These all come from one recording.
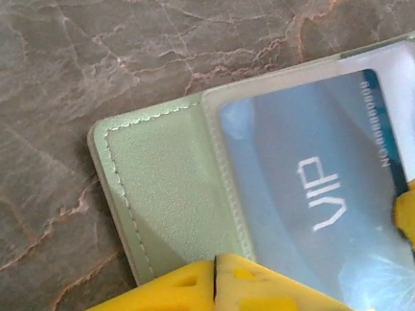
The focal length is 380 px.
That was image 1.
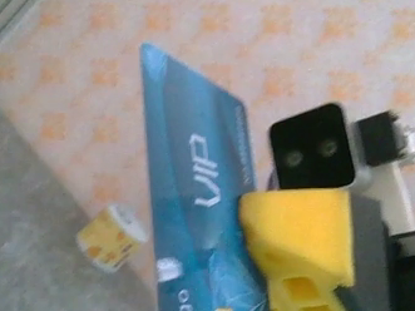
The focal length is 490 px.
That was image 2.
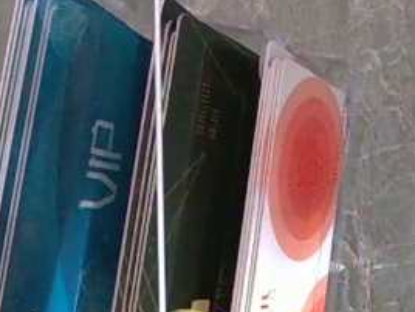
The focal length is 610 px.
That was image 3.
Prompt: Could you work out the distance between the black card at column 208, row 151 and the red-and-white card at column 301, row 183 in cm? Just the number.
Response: 3.4

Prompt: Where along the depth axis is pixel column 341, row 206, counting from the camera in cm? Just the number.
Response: 20.7

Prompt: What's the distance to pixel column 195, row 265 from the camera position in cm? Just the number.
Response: 15.6

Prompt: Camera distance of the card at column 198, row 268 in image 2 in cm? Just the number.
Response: 12.7

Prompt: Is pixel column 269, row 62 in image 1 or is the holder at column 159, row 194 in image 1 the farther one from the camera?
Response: pixel column 269, row 62 in image 1

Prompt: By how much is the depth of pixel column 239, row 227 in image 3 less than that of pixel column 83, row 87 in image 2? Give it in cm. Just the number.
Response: 64.5

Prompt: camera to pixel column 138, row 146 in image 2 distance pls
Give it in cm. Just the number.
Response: 78.6

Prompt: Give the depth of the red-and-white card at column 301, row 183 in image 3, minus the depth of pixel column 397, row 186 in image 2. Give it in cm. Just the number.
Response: -5.0

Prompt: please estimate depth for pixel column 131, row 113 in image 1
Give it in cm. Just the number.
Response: 9.6

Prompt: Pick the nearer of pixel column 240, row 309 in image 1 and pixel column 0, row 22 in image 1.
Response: pixel column 240, row 309 in image 1

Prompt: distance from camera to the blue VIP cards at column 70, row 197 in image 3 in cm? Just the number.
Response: 13.3

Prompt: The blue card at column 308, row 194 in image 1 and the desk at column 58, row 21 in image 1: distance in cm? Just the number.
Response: 8.1

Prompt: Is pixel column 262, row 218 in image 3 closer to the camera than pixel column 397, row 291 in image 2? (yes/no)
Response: Yes.

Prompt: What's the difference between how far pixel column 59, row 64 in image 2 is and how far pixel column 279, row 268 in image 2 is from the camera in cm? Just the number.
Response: 68.6

